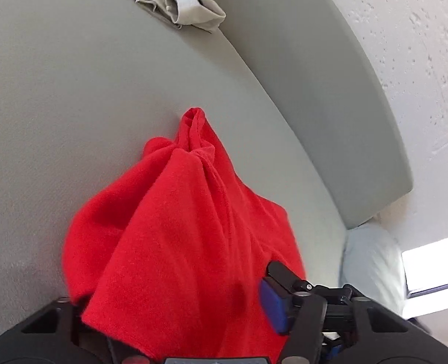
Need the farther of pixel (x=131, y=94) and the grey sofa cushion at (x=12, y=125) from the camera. Pixel (x=131, y=94)
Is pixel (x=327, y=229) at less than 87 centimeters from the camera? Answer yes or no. Yes
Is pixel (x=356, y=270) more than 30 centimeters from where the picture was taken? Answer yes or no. Yes
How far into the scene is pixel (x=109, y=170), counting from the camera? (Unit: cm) 15.6 centimeters
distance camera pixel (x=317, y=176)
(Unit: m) 0.562 meters
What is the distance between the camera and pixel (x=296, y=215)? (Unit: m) 0.389 meters
